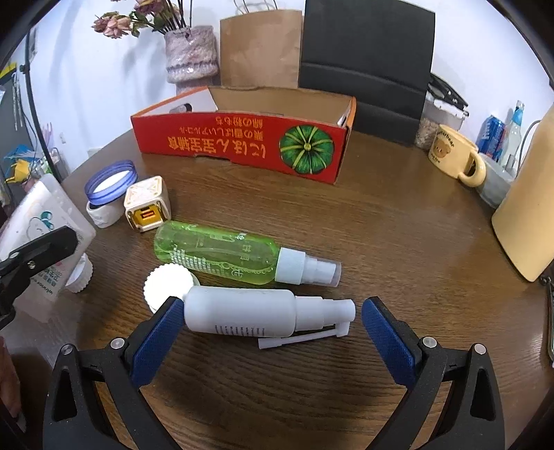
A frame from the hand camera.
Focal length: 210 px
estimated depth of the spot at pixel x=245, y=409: 8.8 cm
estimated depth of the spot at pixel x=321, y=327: 11.0 cm
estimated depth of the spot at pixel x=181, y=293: 11.7 cm
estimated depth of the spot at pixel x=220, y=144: 23.7 cm
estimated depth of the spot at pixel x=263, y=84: 38.1 cm
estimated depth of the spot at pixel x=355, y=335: 11.9 cm
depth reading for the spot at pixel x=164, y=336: 7.9 cm
